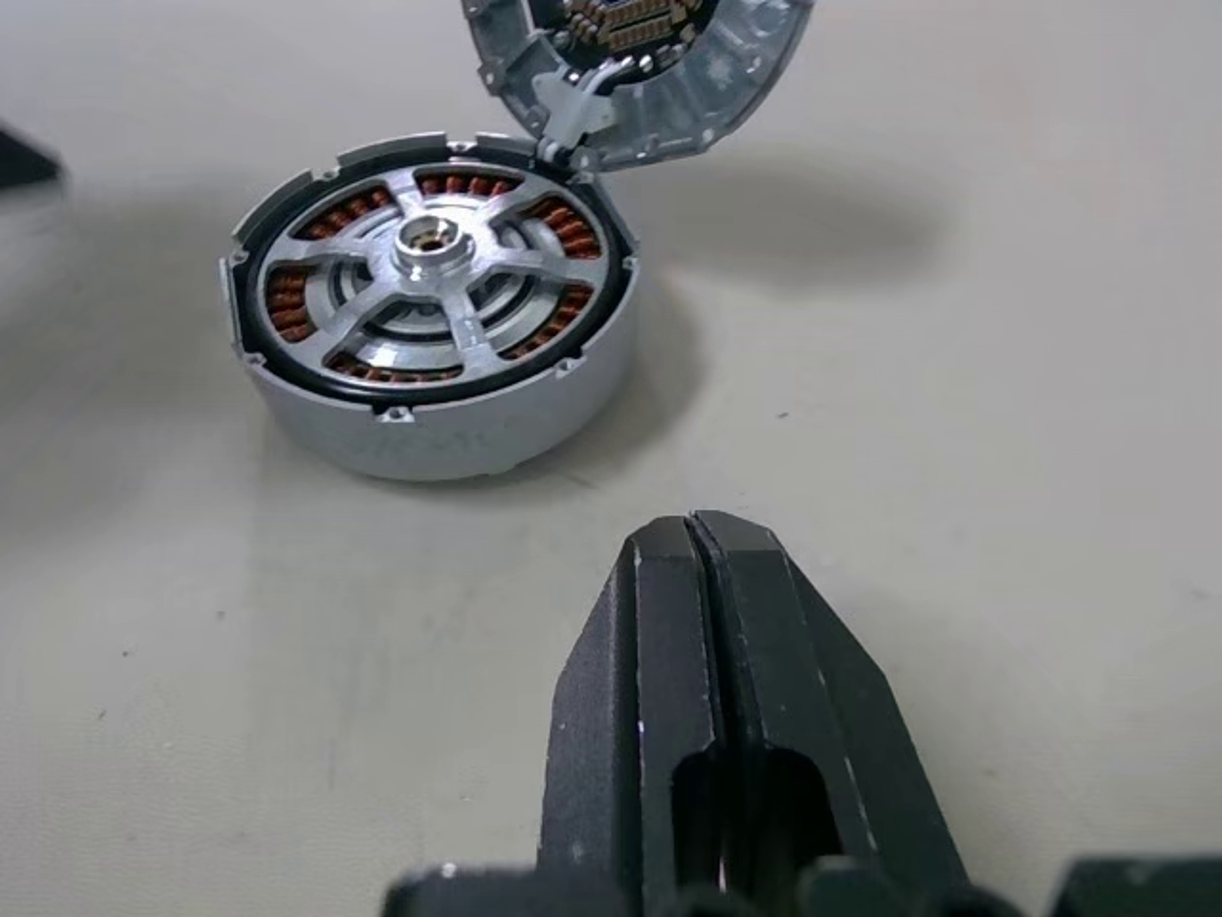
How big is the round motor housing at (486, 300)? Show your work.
True size ≈ 8.0 cm
Opposite edges: (235, 333), (637, 281)
Size in pixels = √((637 − 235)² + (333 − 281)²) = 405 px
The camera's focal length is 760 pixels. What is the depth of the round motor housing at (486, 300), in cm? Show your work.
Distance = focal length × true size / size in pixels = 760 × 8.0 / 405 = 15.0 cm
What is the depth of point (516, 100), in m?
0.165
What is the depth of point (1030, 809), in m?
0.105
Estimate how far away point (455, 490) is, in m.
0.150
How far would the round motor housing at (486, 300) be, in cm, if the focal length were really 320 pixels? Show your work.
Distance = focal length × true size / size in pixels = 320 × 8.0 / 405 = 6.3 cm
